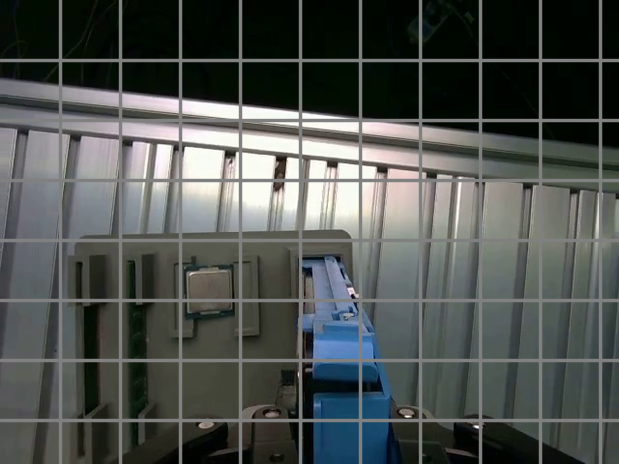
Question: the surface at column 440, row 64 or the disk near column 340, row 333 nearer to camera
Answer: The disk near column 340, row 333

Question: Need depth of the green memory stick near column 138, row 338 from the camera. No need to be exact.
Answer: ~11 inches

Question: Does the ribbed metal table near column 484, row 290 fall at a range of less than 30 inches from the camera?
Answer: Yes

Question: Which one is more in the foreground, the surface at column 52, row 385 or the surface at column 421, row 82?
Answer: The surface at column 52, row 385

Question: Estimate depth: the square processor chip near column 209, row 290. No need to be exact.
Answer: ~11 inches

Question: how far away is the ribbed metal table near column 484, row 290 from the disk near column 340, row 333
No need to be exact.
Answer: ~9 inches

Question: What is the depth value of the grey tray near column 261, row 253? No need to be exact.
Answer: ~11 inches

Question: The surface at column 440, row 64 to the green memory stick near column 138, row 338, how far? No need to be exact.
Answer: ~46 inches

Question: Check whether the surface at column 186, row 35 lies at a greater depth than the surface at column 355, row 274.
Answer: Yes

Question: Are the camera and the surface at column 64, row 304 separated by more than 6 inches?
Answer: Yes

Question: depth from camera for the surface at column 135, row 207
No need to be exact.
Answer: ~12 inches

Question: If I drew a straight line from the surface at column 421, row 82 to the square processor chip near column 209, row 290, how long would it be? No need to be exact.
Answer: ~42 inches

